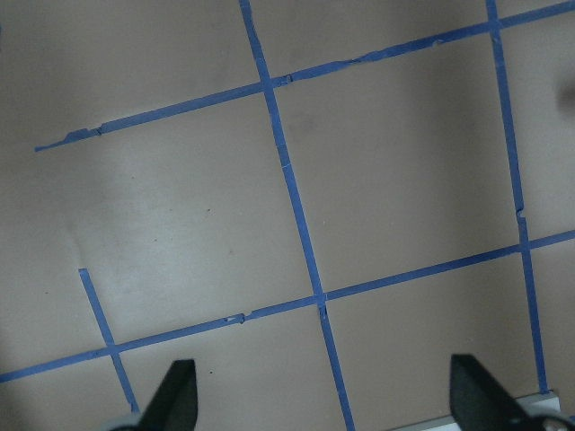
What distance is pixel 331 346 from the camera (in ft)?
1.621

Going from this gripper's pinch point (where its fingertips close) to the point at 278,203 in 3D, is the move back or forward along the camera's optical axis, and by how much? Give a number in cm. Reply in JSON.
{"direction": "forward", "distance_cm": 29.5}

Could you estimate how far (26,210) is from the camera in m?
0.450

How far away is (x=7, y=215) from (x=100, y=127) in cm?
14.3

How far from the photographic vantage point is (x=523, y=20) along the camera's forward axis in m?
0.422

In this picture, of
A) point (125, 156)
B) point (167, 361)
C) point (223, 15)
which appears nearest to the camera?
point (223, 15)

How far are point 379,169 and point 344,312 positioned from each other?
169 mm

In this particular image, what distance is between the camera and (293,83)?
42.9 cm

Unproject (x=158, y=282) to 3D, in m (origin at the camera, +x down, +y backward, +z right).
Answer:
(0.074, -0.471, -0.147)

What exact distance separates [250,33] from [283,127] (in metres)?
0.098

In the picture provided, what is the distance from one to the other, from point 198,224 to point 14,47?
25.3 cm

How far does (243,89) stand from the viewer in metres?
0.429

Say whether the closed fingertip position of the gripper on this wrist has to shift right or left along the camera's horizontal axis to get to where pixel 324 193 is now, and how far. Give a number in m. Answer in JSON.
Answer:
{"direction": "right", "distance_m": 0.027}

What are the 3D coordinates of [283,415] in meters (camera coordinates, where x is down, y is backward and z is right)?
(0.244, -0.512, -0.006)

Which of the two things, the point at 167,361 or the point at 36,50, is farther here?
the point at 167,361

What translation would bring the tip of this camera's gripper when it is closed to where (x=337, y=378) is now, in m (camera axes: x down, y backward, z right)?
(0.137, -0.342, 0.047)

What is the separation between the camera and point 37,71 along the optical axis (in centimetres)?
41.9

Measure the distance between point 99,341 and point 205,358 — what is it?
4.88 inches

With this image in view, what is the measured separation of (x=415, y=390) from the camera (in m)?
0.509

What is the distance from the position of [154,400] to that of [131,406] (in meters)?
0.449

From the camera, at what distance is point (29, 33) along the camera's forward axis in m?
0.411

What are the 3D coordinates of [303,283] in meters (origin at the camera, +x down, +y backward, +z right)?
(0.076, -0.476, 0.017)

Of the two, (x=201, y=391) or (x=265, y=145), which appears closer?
(x=265, y=145)

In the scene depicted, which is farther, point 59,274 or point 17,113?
point 59,274

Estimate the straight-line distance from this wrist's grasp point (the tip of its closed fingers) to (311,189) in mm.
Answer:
306

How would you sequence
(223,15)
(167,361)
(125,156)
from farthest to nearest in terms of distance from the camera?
(167,361), (125,156), (223,15)

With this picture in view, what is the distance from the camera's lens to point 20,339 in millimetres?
481
